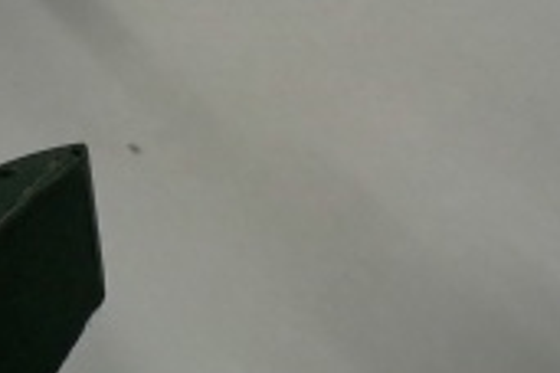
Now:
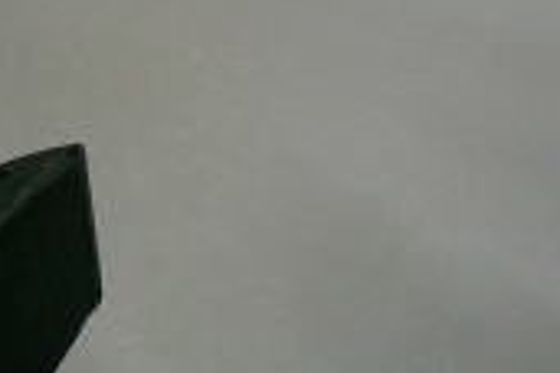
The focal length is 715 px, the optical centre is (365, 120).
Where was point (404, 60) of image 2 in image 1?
out of view
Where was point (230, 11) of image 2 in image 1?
[487, 47]
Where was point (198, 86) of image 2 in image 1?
[455, 139]
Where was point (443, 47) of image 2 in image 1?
out of view
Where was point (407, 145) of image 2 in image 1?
out of view
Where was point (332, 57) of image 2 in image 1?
out of view
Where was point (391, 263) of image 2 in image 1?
out of view
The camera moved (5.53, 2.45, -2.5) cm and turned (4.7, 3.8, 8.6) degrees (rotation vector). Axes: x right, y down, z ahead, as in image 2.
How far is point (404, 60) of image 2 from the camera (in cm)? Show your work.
Same point in image 1: out of view, so can't triangulate
Estimated depth ≈ 18.3 cm
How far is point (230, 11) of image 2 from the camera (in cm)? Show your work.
Same point in image 1: (487, 47)
Lens distortion: small
With the camera's turn undone = (487, 47) rotated by (-4.7, -3.8, -8.6) degrees = (431, 92)
Shift in x = 431 - 230 = 201 px
Pixels from centre = 431 - 365 = 66 px
Depth = (focal length · move right - pixels from centre · move ahead) / shift = (715 · 5.53 - 66 · (-2.5)) / 201 = (3953.95 - (-165)) / 201 = 4118.95 / 201 = 20.5 cm
